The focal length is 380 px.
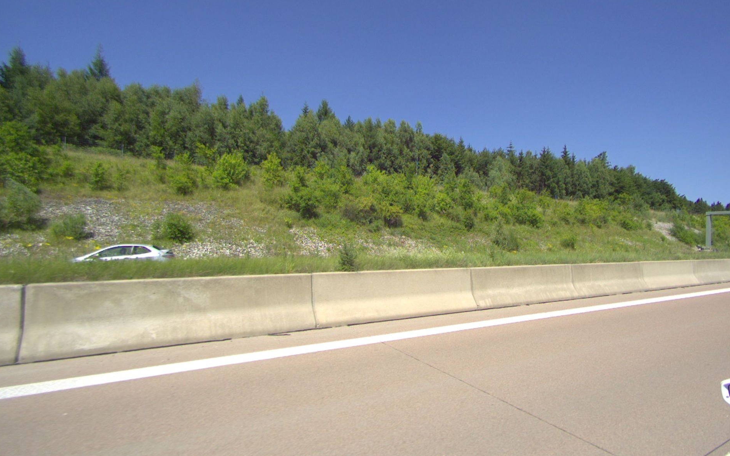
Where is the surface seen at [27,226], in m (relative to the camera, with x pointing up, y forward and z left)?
(0.10, 24.56, 21.48)

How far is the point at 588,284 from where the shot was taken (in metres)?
9.84

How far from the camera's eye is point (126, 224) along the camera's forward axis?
27.6m

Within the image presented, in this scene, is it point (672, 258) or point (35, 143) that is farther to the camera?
point (35, 143)

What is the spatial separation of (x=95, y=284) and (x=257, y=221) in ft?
95.5

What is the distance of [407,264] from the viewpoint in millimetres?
7367

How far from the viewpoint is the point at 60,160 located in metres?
32.5

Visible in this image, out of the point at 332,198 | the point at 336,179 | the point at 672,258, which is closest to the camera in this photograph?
the point at 672,258

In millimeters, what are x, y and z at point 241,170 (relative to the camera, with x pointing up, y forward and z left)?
(6197, 43268, 13922)

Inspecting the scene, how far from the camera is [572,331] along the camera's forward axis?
5898 mm

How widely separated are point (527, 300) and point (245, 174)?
37637 mm

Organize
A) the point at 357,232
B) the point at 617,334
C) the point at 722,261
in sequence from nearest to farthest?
1. the point at 617,334
2. the point at 722,261
3. the point at 357,232

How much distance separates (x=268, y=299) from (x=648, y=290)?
10.4 meters

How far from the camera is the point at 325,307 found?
6128 mm

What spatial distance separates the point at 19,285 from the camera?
4375mm

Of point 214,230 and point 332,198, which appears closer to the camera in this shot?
point 214,230

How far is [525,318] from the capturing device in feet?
22.1

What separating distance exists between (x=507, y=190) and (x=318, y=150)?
3078 cm

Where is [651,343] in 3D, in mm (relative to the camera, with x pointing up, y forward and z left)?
(-1571, 5338, -4068)

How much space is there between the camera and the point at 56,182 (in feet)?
98.3

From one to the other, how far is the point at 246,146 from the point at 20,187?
33.2 m

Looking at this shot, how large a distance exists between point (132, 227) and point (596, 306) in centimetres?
2917

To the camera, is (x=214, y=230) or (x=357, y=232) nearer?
(x=214, y=230)
